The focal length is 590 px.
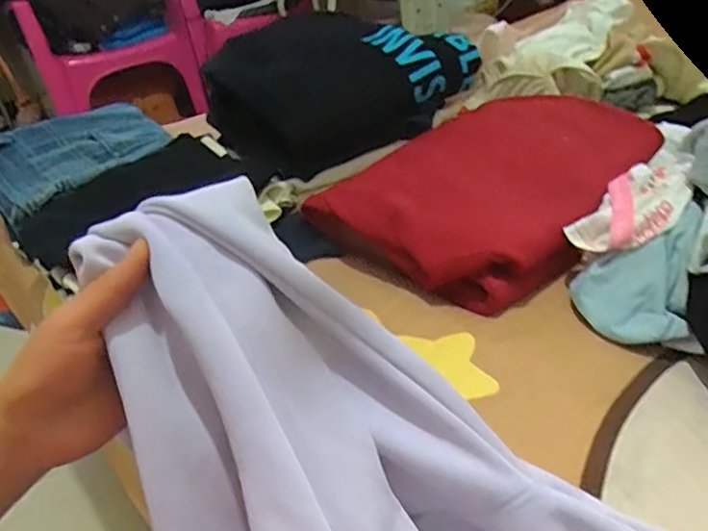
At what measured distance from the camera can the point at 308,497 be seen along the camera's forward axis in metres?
0.263

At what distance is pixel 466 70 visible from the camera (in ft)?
2.554

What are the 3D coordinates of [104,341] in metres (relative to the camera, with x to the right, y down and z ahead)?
(-0.129, 0.039, 0.303)

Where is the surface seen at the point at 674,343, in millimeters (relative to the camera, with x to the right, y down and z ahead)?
(259, 63, 473)

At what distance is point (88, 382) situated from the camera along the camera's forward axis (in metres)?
0.304

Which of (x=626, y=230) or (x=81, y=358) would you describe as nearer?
(x=81, y=358)

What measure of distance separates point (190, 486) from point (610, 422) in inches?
11.89

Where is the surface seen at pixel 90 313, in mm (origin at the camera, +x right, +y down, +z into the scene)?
(-133, 24, 296)

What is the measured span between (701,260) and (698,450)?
0.163 metres

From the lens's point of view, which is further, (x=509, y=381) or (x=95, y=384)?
(x=509, y=381)

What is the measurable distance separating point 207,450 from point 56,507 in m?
0.591

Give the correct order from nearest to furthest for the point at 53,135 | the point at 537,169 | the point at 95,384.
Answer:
1. the point at 95,384
2. the point at 537,169
3. the point at 53,135

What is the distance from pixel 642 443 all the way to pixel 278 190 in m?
0.460

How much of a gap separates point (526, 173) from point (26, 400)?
516mm

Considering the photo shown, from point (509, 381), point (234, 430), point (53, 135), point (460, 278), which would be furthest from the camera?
point (53, 135)

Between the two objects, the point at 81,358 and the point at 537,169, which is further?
the point at 537,169

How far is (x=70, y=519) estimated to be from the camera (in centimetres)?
75.2

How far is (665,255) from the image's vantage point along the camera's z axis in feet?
1.631

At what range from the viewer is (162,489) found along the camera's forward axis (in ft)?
0.962

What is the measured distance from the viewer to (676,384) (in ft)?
1.487

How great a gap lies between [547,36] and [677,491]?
685 millimetres

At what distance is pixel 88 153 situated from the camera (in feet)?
2.739

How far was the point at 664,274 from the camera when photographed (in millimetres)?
493
